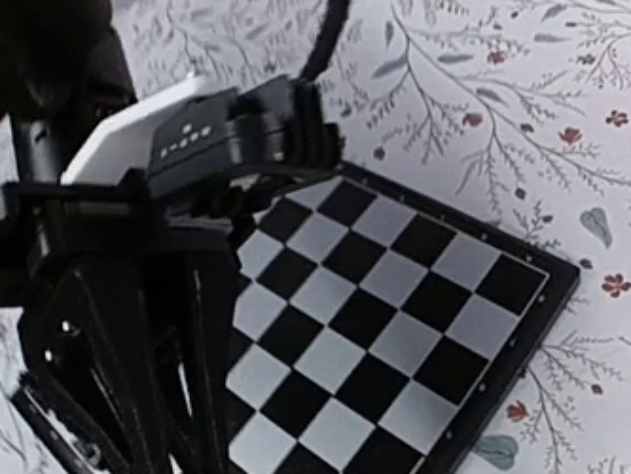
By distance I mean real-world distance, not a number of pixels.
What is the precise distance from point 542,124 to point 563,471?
25.2cm

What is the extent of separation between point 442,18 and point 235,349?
350 millimetres

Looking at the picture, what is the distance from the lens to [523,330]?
0.34m

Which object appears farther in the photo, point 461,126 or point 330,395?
point 461,126

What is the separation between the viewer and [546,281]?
0.35 m

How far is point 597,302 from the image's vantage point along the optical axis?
13.95 inches

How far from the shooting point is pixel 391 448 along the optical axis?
326 mm

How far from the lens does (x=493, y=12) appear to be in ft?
1.76

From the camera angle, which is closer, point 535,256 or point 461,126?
point 535,256

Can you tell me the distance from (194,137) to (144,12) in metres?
0.63

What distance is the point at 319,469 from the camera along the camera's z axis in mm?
331

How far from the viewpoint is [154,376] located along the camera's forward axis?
0.19 metres

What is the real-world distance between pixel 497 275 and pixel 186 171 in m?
0.25

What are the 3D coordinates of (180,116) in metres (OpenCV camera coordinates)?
(-0.036, -0.032, 0.169)

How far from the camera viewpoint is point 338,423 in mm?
343

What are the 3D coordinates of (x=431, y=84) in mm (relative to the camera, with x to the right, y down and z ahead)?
(91, -123, 503)

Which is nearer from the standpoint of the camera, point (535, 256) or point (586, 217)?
point (535, 256)

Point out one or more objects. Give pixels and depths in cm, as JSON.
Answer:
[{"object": "board", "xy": [376, 321], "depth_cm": 37.4}]
